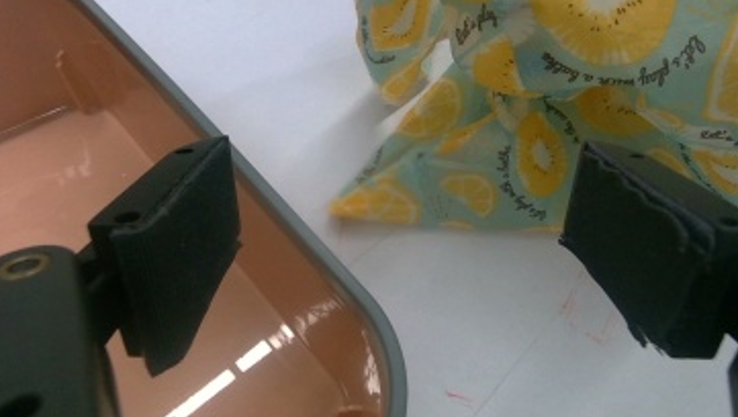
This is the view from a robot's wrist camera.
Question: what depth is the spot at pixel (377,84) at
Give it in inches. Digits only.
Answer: 11.0

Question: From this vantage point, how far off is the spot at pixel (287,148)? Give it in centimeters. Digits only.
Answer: 26.9

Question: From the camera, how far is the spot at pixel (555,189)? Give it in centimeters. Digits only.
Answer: 22.5

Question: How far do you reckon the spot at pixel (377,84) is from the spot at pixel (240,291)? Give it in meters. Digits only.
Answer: 0.150

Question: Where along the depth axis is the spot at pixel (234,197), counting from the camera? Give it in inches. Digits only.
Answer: 4.0

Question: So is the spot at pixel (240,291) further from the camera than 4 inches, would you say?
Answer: Yes.

